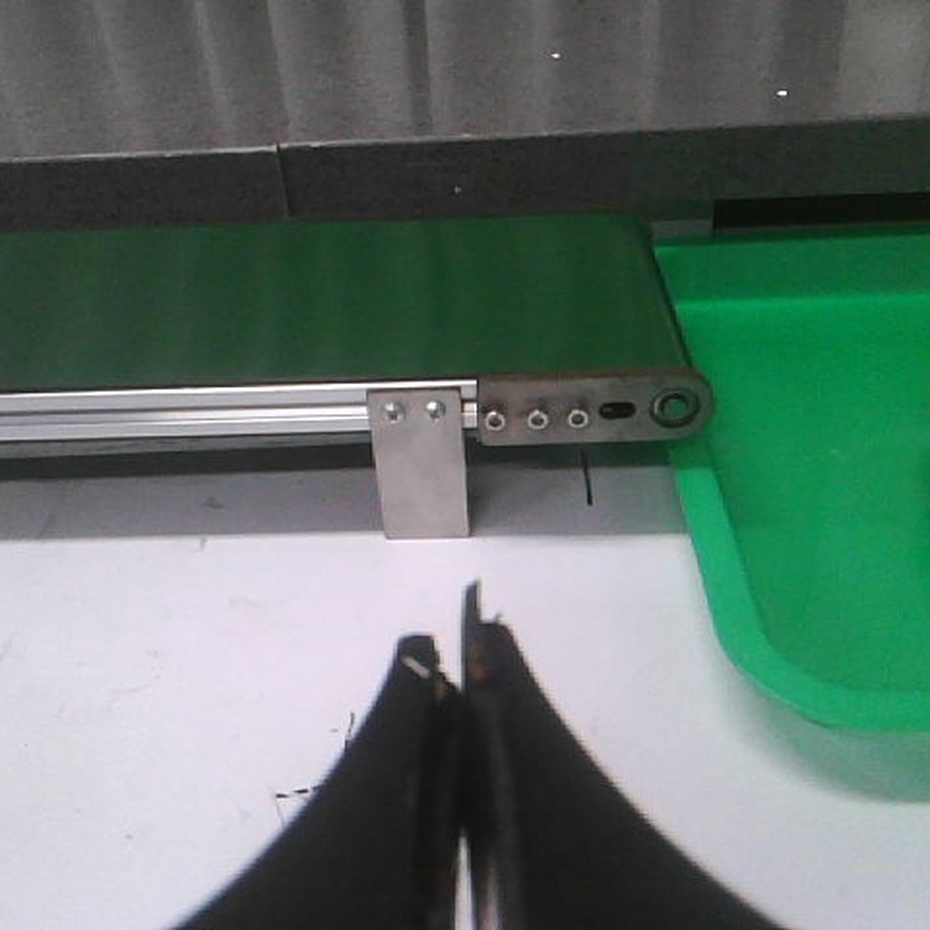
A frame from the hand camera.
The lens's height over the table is 10 in.
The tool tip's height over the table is 6 in.
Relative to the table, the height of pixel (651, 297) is 3 in.
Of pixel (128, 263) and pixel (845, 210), pixel (845, 210) is lower.
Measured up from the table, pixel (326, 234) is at 3 in.
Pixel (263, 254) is 3 in above the table.
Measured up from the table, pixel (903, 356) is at 0 in.
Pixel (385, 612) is 0 in above the table.
